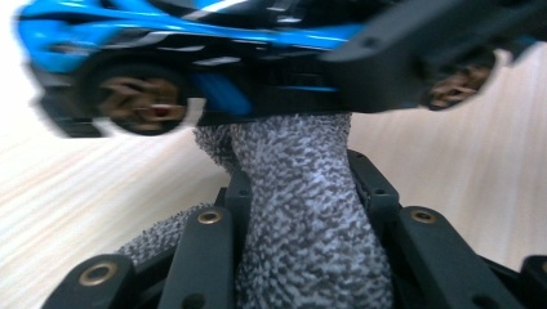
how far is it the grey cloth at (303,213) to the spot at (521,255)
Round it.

Around 17 centimeters.

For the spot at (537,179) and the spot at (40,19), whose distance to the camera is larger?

The spot at (537,179).

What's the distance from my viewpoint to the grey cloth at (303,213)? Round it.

Around 6 centimeters.

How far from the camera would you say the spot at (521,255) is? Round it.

Around 15 centimeters.

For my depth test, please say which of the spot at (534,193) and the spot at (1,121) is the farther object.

The spot at (534,193).

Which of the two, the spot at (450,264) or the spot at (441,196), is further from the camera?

The spot at (441,196).

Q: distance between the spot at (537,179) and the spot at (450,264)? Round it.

Around 20 centimeters.

